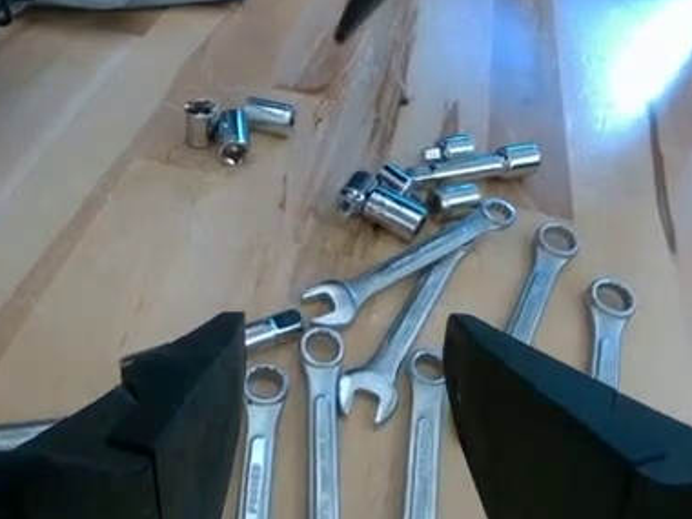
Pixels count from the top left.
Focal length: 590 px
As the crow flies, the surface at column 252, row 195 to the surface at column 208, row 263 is 4.7 centimeters.
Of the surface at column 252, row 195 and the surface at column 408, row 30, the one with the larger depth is the surface at column 408, row 30.
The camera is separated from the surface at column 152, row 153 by 29.4 centimeters.
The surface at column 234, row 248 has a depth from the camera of 26.1 centimeters.
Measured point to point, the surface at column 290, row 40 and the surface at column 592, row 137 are 19.4 centimeters apart.
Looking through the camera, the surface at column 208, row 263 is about 25.4 centimeters away.
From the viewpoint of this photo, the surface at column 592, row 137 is 35.6 centimeters away.
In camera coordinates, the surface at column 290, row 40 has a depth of 38.1 centimeters.
